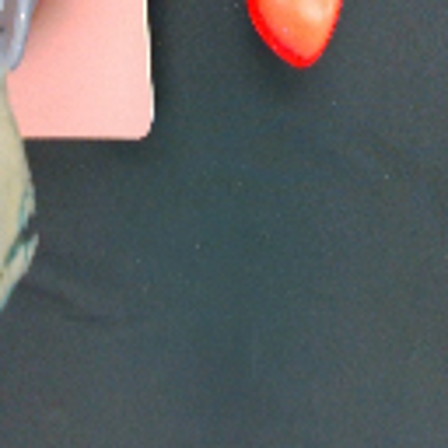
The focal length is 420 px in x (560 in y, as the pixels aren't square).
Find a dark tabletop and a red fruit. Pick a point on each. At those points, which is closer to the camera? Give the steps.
Dark tabletop: at (264, 281), depth ≈ 34.5 cm
Red fruit: at (295, 26), depth ≈ 24.5 cm
Compare the depths: 24.5 < 34.5
Answer: red fruit
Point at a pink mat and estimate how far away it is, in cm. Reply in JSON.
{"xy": [78, 71], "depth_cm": 26.5}
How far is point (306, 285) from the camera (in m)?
0.346
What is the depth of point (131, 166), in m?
0.315
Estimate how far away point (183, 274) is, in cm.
34.2
